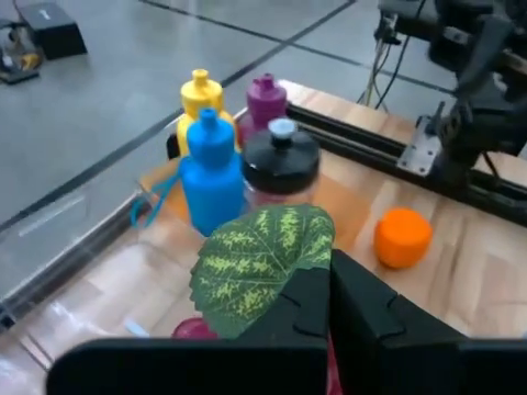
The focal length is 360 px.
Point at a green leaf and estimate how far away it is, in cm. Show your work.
Location: (276, 241)
Edges: (195, 306), (323, 210)
Span in the image = sqrt((323 - 195)^2 + (306 - 210)^2) = 160 px
Actual span: about 5.5 cm
Distance from the camera = focal length * actual span / span in the image = 360 * 5.5 / 160 = 12.4 cm
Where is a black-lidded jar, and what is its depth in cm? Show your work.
Location: (281, 151)
Edges: (243, 166), (319, 157)
Span in the image = sqrt((319 - 243)^2 + (166 - 157)^2) = 77 px
Actual span: about 6.2 cm
Distance from the camera = focal length * actual span / span in the image = 360 * 6.2 / 77 = 29.0 cm
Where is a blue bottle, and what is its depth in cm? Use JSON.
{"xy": [210, 169], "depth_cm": 36.3}
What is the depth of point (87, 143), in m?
1.92
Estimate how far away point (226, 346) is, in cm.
3.5
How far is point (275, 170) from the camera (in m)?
0.28
